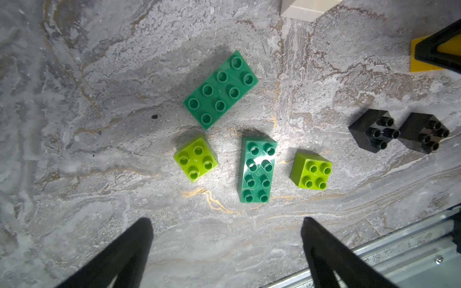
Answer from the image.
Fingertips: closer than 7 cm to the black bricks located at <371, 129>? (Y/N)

N.

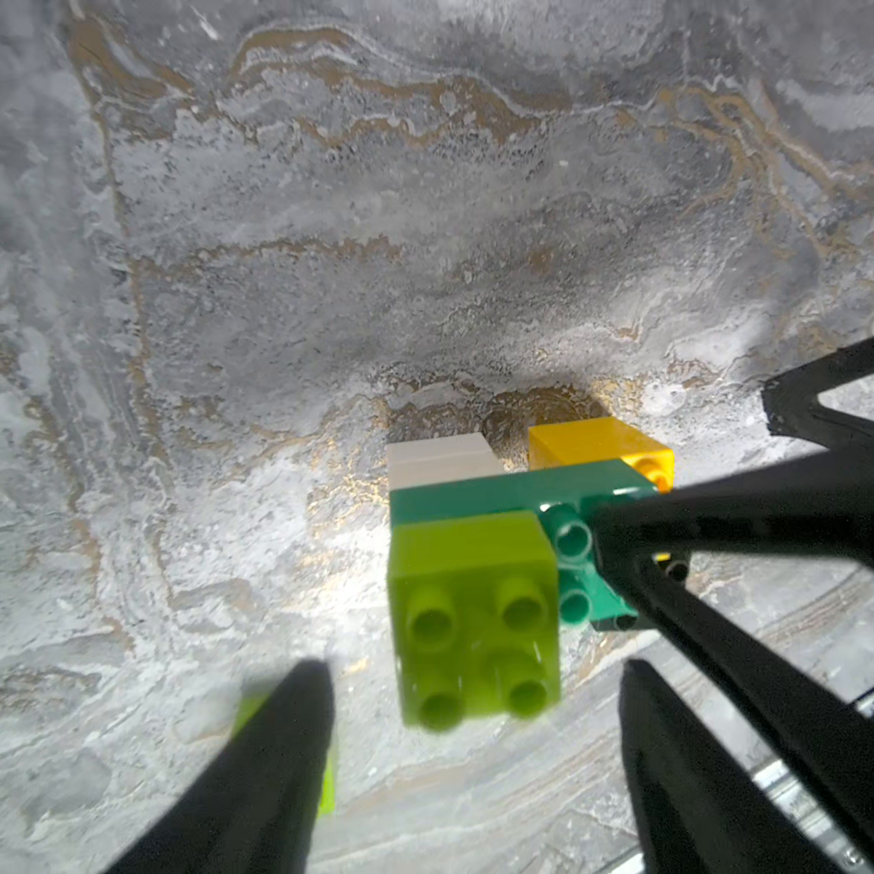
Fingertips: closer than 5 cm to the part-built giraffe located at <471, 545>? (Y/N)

Y.

